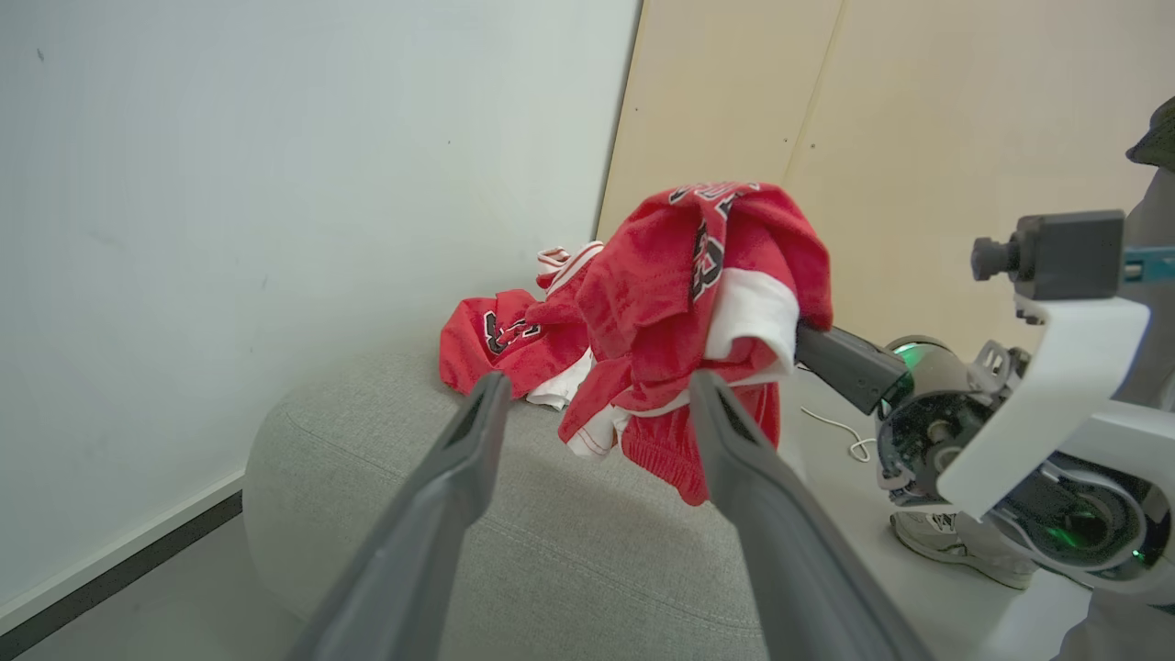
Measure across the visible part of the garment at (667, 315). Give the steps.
Physical span ≈ 9.3 cm
Edges: (585, 277), (790, 372)
Apparent span = sqrt((790 - 585)^2 + (372 - 277)^2) = 226 px
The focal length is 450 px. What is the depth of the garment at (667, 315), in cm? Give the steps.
Distance = focal length * physical span / apparent span = 450 * 9.3 / 226 = 18.5 cm
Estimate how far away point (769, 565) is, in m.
0.068
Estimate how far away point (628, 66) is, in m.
1.475
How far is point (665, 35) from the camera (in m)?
1.360
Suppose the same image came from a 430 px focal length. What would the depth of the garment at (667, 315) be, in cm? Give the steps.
Distance = focal length * physical span / apparent span = 430 * 9.3 / 226 = 17.7 cm
